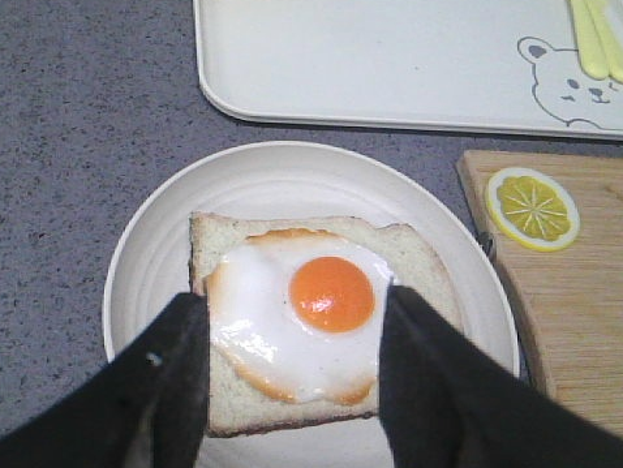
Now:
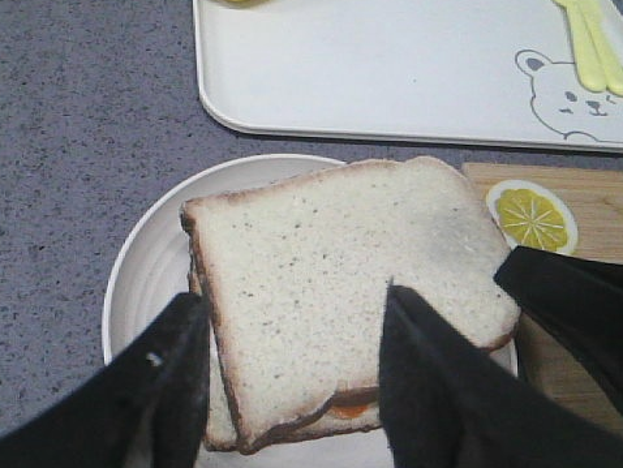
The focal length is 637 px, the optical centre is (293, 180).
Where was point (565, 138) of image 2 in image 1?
[567, 126]
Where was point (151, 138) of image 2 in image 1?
[151, 126]
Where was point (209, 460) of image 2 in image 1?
[209, 447]
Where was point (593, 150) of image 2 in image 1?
[596, 137]
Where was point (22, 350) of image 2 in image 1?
[23, 336]
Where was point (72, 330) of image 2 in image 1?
[73, 317]
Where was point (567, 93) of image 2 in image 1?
[569, 80]
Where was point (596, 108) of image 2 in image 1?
[598, 96]
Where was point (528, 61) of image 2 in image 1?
[530, 49]
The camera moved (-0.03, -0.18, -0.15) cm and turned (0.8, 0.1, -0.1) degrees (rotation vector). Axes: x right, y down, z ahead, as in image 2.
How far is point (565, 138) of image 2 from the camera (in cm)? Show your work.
Match in image 1: (567, 126)
Lens distortion: small
Corrected for the turn = (567, 126) rotated by (-0.8, -0.1, 0.1) degrees = (565, 135)
Shift in y = 135 - 138 = -3 px, too small to triangulate
Depth by eye ≈ 45.9 cm
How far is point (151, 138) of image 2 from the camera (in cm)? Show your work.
Match in image 1: (151, 126)
Lens distortion: small
Corrected for the turn = (151, 126) rotated by (-0.8, -0.1, 0.1) degrees = (150, 135)
Shift in y = 135 - 138 = -3 px, too small to triangulate
Depth by eye ≈ 37.9 cm
